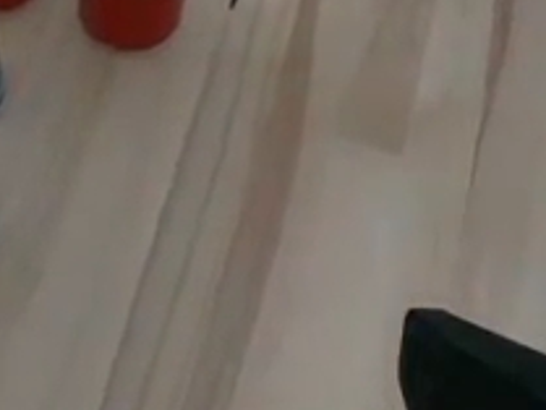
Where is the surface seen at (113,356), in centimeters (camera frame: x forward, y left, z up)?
(45.4, 8.7, -8.3)

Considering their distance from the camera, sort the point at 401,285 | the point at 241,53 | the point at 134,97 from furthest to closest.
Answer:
the point at 241,53
the point at 401,285
the point at 134,97

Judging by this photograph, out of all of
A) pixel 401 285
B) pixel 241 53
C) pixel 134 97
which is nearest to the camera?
pixel 134 97

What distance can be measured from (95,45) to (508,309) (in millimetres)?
306

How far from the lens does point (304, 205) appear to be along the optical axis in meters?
0.559

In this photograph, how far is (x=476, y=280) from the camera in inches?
22.19

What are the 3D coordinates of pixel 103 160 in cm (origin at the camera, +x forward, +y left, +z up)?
(49.4, 10.1, 2.6)

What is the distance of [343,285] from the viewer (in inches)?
21.43

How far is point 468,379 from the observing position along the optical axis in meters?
0.099

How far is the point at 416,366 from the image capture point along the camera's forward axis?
0.112m

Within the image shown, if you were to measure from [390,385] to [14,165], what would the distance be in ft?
0.852

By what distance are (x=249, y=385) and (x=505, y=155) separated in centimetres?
23.8

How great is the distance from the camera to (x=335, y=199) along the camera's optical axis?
1.855 ft

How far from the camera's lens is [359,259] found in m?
0.553

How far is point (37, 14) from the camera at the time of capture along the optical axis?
521 millimetres

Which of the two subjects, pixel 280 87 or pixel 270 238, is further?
pixel 280 87

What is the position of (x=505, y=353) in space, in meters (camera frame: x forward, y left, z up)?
(0.099, -0.025, -0.016)

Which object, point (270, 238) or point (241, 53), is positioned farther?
point (241, 53)

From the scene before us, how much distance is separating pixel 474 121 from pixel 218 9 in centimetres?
19.2

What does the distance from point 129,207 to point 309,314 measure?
13.1 centimetres

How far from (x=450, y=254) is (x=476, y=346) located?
475mm

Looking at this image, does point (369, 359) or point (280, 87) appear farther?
point (280, 87)

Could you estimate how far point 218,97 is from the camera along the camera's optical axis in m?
0.576
